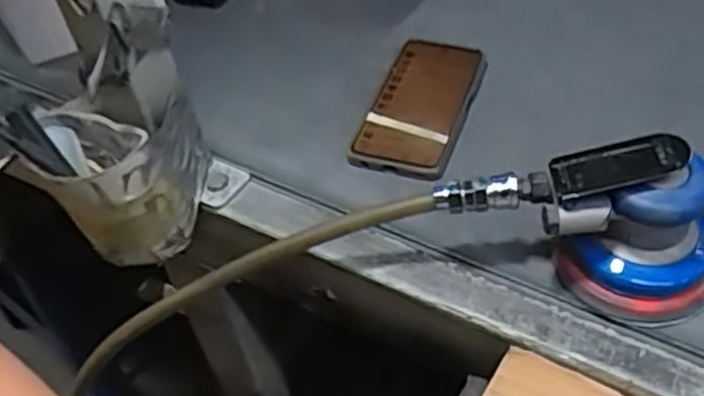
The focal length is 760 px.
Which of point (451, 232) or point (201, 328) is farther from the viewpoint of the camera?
point (201, 328)

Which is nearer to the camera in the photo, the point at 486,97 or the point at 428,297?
the point at 428,297

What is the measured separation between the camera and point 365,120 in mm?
646

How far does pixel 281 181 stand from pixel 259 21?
0.259 m

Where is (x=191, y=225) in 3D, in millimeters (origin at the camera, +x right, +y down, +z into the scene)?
(-116, 23, 594)

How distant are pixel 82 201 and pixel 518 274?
30.3 cm

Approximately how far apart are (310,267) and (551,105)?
10.05 inches

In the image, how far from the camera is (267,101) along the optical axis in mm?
690

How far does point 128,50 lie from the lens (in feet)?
1.718

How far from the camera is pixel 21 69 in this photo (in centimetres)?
75.6

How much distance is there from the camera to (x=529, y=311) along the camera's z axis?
0.490m

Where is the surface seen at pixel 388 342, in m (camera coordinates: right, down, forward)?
(0.028, 0.109, 0.566)

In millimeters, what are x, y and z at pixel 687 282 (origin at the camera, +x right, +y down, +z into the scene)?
(223, 55, 473)

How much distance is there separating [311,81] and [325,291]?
0.217 metres

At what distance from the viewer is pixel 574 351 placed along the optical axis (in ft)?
1.523

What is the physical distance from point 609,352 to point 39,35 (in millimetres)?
568

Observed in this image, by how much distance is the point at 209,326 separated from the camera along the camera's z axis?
2.387 feet

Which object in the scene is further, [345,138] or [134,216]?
[345,138]

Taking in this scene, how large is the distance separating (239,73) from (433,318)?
13.14 inches

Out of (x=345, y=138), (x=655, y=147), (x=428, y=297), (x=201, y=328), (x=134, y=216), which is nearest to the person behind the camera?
(x=655, y=147)

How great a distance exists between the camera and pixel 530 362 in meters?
0.466

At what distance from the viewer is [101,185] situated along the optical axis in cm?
53.6

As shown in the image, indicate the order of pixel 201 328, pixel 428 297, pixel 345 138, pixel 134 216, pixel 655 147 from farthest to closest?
1. pixel 201 328
2. pixel 345 138
3. pixel 134 216
4. pixel 428 297
5. pixel 655 147
